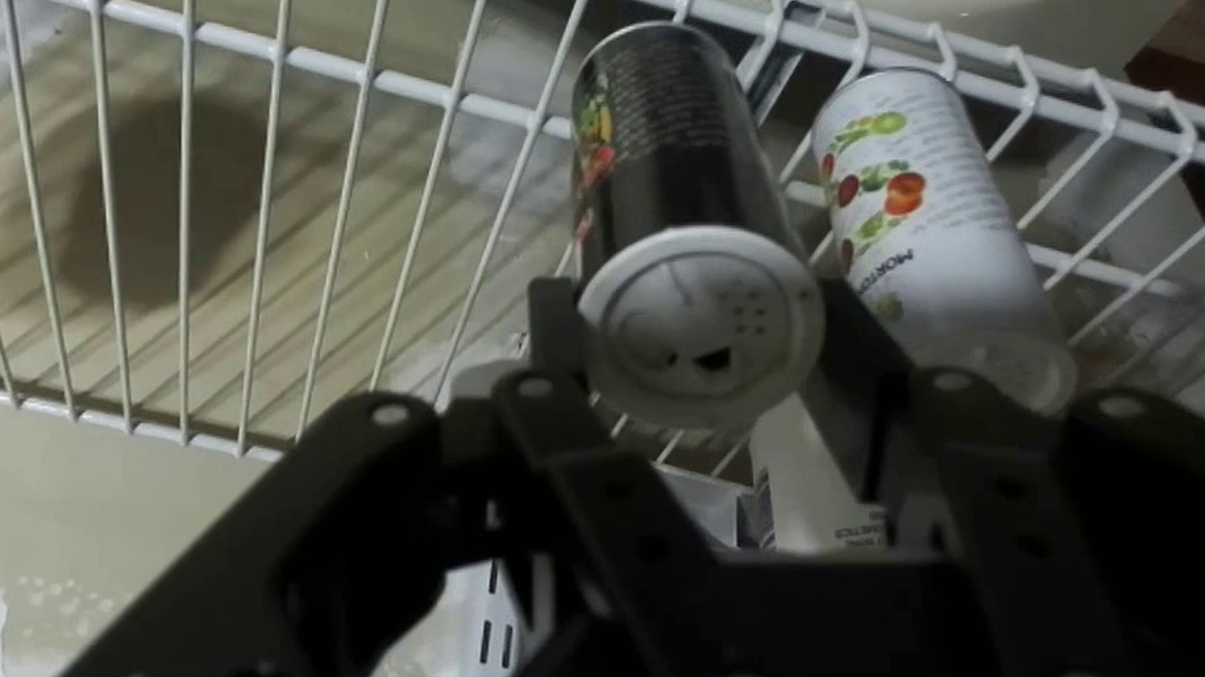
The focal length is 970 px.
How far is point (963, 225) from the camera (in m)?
0.213
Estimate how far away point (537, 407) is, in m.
0.121
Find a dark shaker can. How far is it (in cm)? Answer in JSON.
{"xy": [701, 297], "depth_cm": 15.2}
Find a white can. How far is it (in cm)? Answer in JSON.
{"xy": [935, 261], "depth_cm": 21.0}
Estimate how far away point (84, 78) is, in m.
0.599
